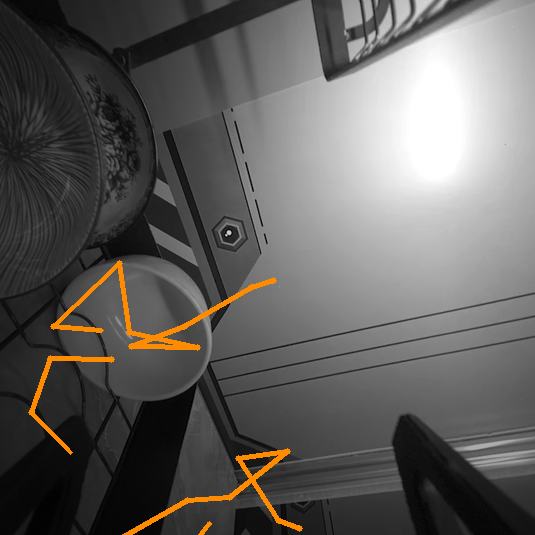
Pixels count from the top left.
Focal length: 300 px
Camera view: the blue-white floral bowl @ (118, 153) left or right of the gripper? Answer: left
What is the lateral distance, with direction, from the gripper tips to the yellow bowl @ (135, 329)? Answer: left 3.6 inches
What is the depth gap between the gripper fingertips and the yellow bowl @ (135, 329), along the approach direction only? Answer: roughly 5.4 inches
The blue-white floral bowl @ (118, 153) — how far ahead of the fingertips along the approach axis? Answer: roughly 6.5 inches
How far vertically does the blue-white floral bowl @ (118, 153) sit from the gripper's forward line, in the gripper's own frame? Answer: up 2.1 inches
